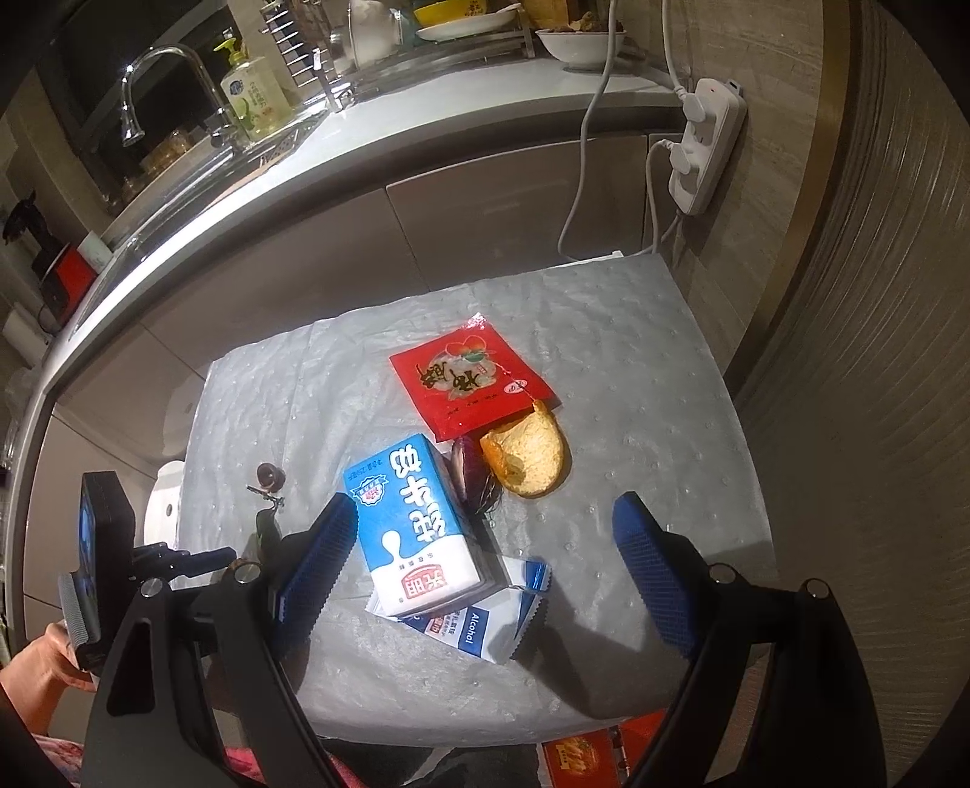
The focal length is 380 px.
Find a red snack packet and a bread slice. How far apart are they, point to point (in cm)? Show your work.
Red snack packet: pixel (470, 379), depth ≈ 28.8 cm
Bread slice: pixel (531, 455), depth ≈ 25.2 cm
Offset in the image plane ≈ 6.8 cm
Depth offset = 28.8 − 25.2 = 3.6 cm
Straight-line distance = √(offset in the image plane² + depth offset²) = √(6.8² + 3.6²) = 7.7 cm
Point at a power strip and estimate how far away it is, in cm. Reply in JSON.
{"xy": [707, 146], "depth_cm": 24.7}
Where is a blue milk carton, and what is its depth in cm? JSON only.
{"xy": [419, 522], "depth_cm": 21.2}
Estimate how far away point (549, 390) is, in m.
0.27
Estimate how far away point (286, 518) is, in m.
0.28
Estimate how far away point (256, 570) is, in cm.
7.0
